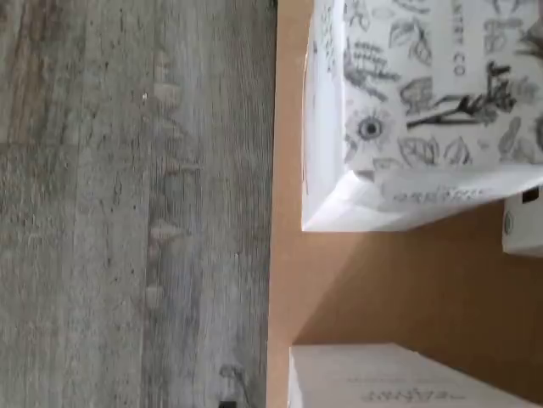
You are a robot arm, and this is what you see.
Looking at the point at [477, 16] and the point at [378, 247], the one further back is the point at [378, 247].
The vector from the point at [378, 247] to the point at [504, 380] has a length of 4.3 inches.
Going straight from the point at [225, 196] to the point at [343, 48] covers 10.0 inches.
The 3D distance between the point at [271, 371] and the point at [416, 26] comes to 8.9 inches.
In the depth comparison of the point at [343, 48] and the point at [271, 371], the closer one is the point at [343, 48].
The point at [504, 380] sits 12.3 inches from the camera.
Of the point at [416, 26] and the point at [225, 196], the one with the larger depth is the point at [225, 196].
